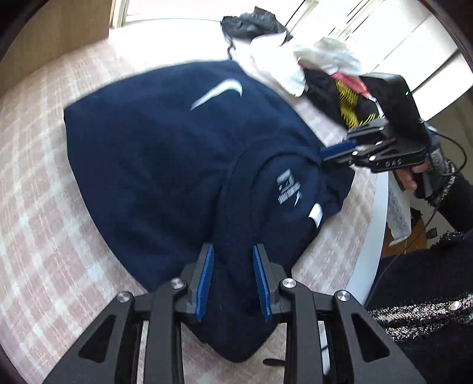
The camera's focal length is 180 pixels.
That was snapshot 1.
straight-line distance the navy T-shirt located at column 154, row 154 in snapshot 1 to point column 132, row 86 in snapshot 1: 10.5 cm
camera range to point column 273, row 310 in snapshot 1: 6.4 cm
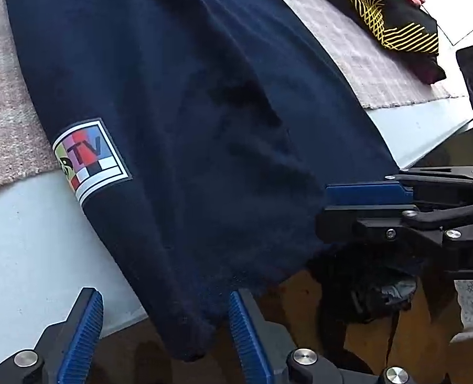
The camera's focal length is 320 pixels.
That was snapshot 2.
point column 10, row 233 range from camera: 10.6 cm
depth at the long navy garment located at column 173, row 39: 18.2 cm
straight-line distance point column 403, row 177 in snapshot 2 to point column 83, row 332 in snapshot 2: 19.3 cm
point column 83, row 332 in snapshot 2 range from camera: 8.3 cm
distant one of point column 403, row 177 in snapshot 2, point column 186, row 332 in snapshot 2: Point column 403, row 177 in snapshot 2
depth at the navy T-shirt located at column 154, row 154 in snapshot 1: 15.2 cm
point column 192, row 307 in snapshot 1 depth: 6.5 cm
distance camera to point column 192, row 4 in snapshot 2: 19.2 cm
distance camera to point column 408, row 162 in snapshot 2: 31.8 cm
